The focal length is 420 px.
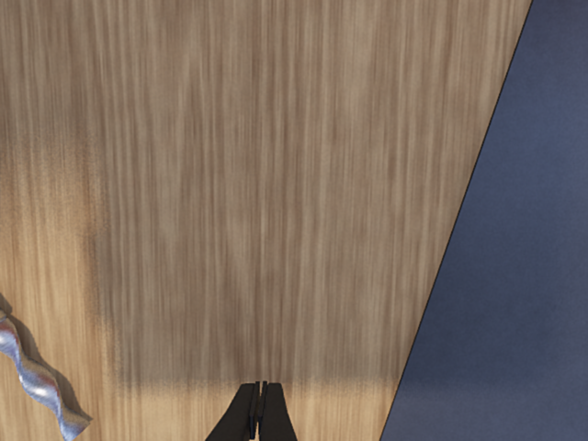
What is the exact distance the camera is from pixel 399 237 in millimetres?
107

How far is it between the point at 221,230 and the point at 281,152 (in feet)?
0.080

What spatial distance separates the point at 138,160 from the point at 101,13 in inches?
1.39

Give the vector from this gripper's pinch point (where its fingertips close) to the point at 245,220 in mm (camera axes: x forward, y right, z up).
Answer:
(0, -4, 43)

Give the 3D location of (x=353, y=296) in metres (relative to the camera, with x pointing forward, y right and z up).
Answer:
(0.109, 0.015, -0.020)

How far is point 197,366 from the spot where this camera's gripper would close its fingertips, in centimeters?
1.9

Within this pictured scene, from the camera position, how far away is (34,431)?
4.53 inches

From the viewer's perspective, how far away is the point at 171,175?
10.5 cm

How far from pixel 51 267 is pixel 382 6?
0.104 m

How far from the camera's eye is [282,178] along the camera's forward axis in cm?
10.5

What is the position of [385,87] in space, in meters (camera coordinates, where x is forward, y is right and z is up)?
(0.102, 0.022, 0.032)

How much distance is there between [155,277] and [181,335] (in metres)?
0.017

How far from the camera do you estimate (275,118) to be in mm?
103

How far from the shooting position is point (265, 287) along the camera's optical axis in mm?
109

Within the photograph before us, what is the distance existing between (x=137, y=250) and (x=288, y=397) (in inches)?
2.18

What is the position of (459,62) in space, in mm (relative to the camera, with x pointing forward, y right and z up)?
(101, 40, 38)

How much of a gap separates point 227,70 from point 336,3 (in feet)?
0.099

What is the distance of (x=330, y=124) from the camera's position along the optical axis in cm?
10.3

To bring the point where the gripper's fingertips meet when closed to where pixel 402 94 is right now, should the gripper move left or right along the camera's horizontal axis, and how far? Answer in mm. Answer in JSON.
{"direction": "right", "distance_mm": 34}

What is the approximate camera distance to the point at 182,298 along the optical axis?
0.360 feet

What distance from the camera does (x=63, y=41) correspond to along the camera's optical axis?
0.333 feet
